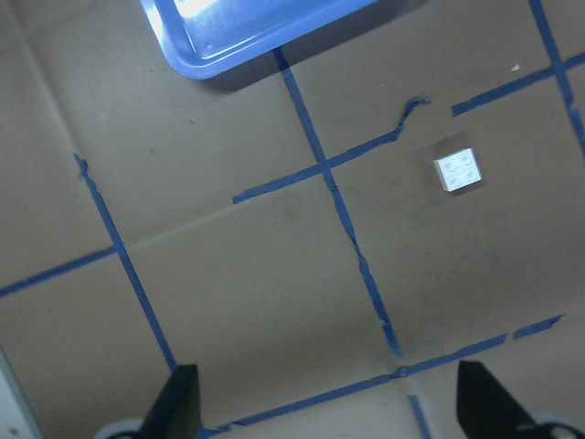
**Question:** Estimate depth: the point at column 308, row 195.
**Answer:** Roughly 441 mm from the viewpoint.

**Question:** Checking: how far is the point at column 206, row 363 from my camera right now?
**Answer:** Close to 479 mm.

**Question:** how far away is the point at column 119, row 390 from the point at column 413, row 188
**Answer:** The distance is about 402 mm.

**Question:** depth from camera for the point at column 413, row 188
**Answer:** It's 431 mm away.

**Question:** Guess how far the point at column 478, row 395 is from the lens.
**Answer:** 129 mm, roughly.

